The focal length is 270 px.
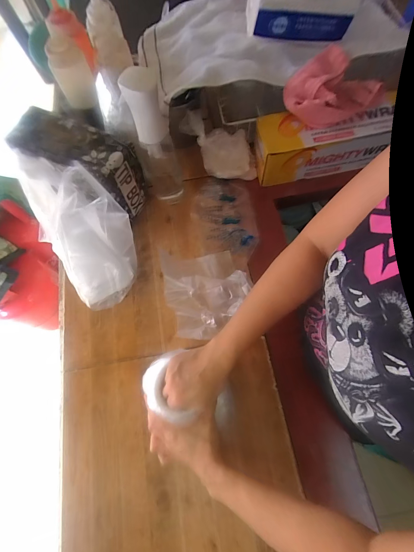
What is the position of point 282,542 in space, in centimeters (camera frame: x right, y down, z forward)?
(8.7, 30.5, 31.5)

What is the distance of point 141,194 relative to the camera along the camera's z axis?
1.986 ft

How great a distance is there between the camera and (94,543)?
42.3cm

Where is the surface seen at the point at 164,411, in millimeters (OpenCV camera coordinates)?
(-63, 200, 406)

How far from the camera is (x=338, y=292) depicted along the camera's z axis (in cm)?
27.6

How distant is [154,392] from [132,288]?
8.96 inches

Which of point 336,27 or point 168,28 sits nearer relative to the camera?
point 336,27

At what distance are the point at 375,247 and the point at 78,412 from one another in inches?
20.68

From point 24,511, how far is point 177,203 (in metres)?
1.71

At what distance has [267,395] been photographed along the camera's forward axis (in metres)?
0.49

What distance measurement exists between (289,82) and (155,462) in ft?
2.45

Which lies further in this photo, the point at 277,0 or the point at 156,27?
the point at 156,27

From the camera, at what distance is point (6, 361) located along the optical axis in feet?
5.29

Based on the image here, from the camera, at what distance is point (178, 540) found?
17.00 inches

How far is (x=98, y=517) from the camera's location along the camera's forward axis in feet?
1.43

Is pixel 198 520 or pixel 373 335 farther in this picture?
pixel 198 520

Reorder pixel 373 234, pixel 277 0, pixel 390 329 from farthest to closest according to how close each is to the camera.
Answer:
pixel 277 0 > pixel 373 234 > pixel 390 329

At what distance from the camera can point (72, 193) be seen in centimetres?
39.7

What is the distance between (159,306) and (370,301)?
405mm

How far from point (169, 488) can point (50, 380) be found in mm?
1551

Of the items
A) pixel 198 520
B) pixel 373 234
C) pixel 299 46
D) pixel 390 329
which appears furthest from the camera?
pixel 299 46

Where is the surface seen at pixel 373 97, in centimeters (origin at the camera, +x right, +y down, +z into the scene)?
(33.8, -36.2, 55.6)

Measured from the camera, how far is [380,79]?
0.55 metres
